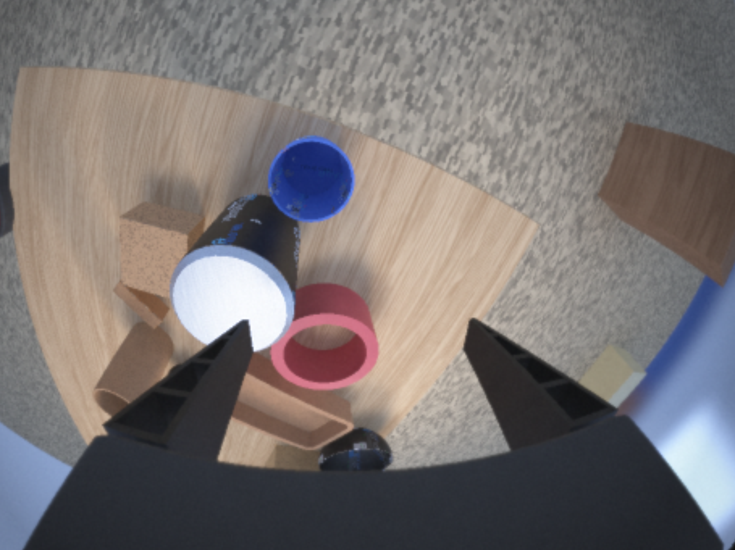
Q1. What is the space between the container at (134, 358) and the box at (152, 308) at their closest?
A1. ~0.7in

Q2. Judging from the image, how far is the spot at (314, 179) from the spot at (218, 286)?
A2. ~4.8in

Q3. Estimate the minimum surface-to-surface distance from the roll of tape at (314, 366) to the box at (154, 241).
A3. ~3.3in

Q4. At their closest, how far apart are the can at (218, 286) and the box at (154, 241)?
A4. ~0.5in

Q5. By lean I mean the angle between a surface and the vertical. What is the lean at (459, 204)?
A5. ~90 degrees

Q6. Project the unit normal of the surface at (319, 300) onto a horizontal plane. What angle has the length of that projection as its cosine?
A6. ~0 degrees

